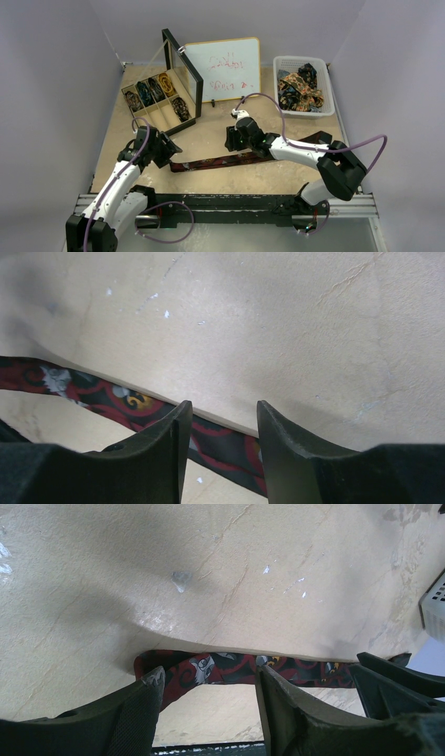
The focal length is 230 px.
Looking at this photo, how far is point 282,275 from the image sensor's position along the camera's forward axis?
17.9 cm

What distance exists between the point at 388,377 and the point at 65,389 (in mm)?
319

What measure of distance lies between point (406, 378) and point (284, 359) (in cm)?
8.7

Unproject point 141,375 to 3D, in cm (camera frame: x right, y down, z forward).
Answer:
(-8.7, -0.7, 23.1)

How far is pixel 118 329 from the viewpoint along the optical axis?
0.763 ft

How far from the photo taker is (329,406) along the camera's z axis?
181 mm

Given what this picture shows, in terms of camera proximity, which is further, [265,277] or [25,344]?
[25,344]

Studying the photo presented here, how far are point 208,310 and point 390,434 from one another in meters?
0.176

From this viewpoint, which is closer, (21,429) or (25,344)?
(25,344)

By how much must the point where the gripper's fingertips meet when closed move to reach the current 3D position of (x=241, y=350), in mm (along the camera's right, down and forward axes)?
(14, -43, 47)

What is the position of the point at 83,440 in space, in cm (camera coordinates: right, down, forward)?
(-17.1, 6.9, 26.9)

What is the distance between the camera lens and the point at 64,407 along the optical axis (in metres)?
0.272

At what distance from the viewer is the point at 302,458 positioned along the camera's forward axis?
0.199 ft

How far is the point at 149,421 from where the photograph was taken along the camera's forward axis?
23.3 cm

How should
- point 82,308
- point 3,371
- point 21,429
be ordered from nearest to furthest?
1. point 82,308
2. point 3,371
3. point 21,429

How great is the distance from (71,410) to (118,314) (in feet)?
0.438

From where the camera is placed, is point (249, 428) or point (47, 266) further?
point (47, 266)

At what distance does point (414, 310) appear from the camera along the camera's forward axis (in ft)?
0.511

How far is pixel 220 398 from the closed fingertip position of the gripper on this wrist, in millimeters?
59

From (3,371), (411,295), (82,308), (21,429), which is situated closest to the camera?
(411,295)

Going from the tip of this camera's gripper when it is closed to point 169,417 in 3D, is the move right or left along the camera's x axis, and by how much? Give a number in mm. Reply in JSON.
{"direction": "left", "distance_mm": 27}

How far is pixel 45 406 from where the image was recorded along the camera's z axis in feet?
0.923

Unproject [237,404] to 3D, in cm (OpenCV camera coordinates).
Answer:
(1.0, 2.0, 20.4)

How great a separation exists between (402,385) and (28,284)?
390mm

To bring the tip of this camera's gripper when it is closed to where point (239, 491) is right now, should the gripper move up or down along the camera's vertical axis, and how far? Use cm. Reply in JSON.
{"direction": "down", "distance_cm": 8.9}

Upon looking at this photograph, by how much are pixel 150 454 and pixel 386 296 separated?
183mm

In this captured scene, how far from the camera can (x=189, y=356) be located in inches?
8.35
